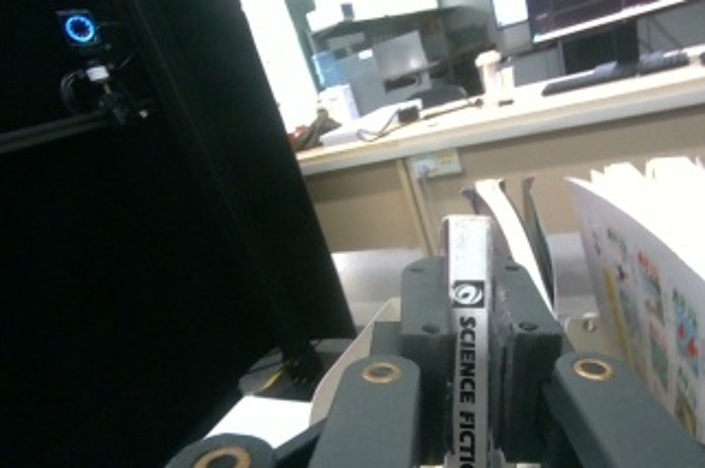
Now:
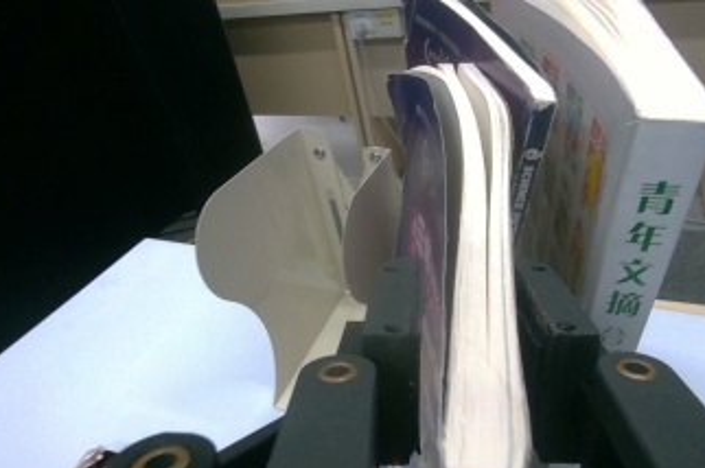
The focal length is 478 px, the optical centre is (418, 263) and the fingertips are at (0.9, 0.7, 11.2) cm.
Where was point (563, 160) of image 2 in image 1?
[678, 354]
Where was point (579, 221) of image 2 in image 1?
out of view
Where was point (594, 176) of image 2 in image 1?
out of view
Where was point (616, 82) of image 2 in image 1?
out of view
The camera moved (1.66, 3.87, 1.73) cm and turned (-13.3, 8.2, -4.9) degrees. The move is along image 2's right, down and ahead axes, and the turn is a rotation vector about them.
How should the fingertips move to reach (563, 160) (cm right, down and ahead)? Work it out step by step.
Same point in image 1: (678, 354)
Lens distortion: small
Without the rotation = (678, 354) rotated by (13.3, -8.2, 4.9) degrees = (588, 257)
Shift in y = 257 - 160 = 97 px
Pixels from centre = 257 - 263 = -6 px
Depth = (focal length · move down - pixels from centre · move ahead) / shift = (478 · 3.87 - (-6) · 1.73) / 97 = (1849.86 - (-10.38)) / 97 = 1860.24 / 97 = 19.2 cm
Right of the camera = (x - centre x) · depth / focal length = (563 - 418) · 19.2 / 478 = 5.8 cm
Down from the camera = (y - centre y) · depth / focal length = (160 - 263) · 19.2 / 478 = -4.1 cm
From the fingertips = (right, down, depth) - fingertips = (5.8, -4.1, 19.2) - (0.9, 0.7, 11.2) = (4.9, -4.8, 8.0) cm
Would the fingertips close on that exact spot? no
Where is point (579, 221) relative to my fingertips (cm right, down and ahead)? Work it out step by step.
Same point in image 1: out of view, so can't triangulate
Depth ≈ 16.7 cm
Right of the camera = (x - centre x) · depth / focal length = (579 - 418) · 16.7 / 478 = 5.6 cm
Down from the camera = (y - centre y) · depth / focal length = (221 - 263) · 16.7 / 478 = -1.5 cm
From the fingertips = (right, down, depth) - fingertips = (5.6, -1.5, 16.7) - (0.9, 0.7, 11.2) = (4.7, -2.2, 5.5) cm
Would the fingertips close on that exact spot? no
